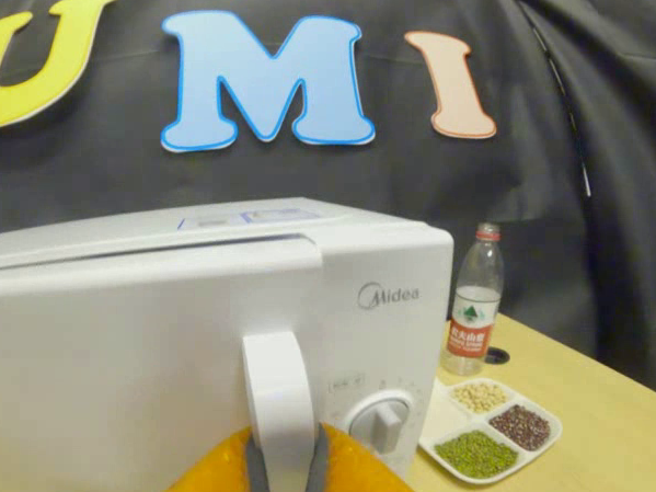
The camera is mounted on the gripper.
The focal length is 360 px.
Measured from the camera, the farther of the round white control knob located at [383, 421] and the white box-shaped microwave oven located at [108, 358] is the round white control knob.
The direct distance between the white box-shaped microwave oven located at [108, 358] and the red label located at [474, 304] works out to 41.2 cm.
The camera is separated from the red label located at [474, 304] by 41.9 cm.
